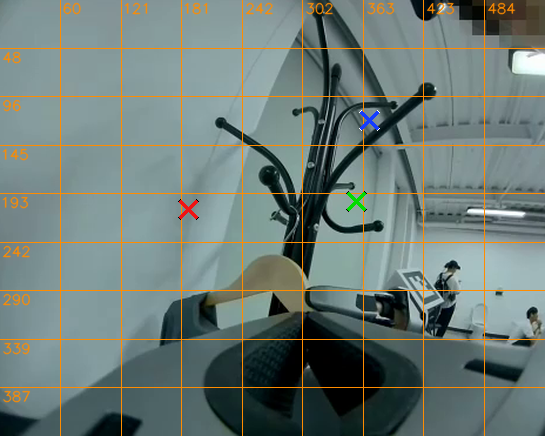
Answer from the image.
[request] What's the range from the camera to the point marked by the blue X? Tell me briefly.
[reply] Looks like 1.35 m.
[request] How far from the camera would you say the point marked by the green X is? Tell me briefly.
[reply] The point marked by the green X sits about 1.36 m away.
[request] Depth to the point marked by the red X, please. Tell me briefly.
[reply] Close to 0.41 m.
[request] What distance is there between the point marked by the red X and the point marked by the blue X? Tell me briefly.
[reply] About 1.66 m apart.
